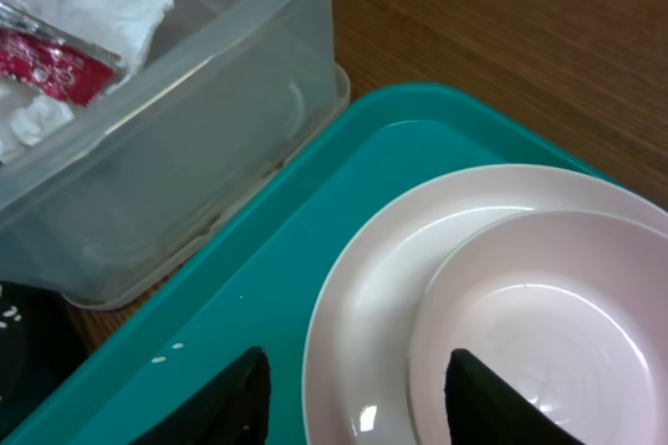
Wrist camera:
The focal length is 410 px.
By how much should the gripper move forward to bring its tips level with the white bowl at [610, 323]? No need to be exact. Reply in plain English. In the gripper's forward direction, the gap from the tips to the white bowl at [610, 323] measures 0.07 m.
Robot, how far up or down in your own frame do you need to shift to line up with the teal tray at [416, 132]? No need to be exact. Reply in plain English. In the tool frame, the up-or-down offset from the tool line to the teal tray is 0.02 m up.
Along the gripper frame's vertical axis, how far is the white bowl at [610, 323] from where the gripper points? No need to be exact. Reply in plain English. In the gripper frame, the vertical correction needed to align with the white bowl at [610, 323] is 0.04 m down.
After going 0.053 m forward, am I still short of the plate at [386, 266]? Yep.
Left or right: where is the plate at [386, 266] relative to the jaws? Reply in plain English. The plate at [386, 266] is positioned to the gripper's right.
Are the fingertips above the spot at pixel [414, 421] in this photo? Yep.
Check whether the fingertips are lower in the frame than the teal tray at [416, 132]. Yep.
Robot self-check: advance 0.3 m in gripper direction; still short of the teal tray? Nope.
